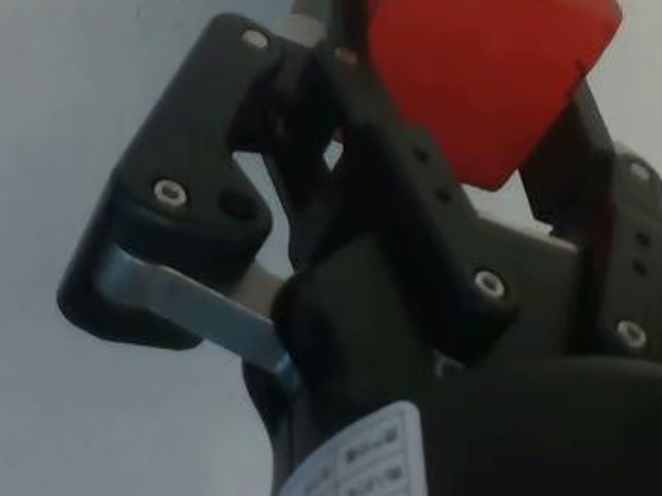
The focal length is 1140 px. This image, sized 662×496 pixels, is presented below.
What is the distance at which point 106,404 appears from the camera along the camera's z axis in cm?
55.4

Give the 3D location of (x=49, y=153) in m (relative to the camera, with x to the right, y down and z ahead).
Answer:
(-0.109, -0.037, 0.442)

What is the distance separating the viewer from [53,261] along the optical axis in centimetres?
48.3

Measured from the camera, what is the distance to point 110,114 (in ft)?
1.41

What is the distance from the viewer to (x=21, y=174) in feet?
1.47

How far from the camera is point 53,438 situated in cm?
56.9

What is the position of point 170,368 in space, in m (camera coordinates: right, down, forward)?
(-0.075, 0.057, 0.539)

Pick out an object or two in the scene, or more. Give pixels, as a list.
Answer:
- red cube (472, 31)

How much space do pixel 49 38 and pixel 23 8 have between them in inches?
0.58

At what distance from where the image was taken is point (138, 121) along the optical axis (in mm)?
434

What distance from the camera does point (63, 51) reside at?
410 millimetres

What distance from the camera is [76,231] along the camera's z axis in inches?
18.59
